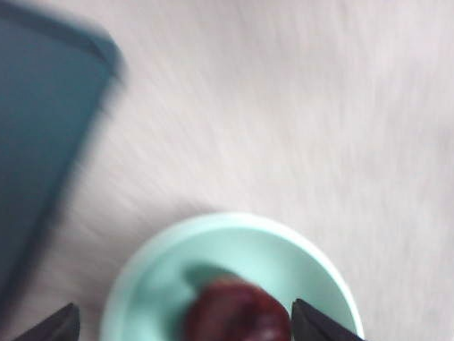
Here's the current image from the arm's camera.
Query: How should the jaws travel relative to themselves to get to the glossy dark maroon plum?
Result: right 22 millimetres; down 44 millimetres; forward 49 millimetres
Query: How far do I shift left or right to line up with the bowl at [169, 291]?
Result: left 12 millimetres
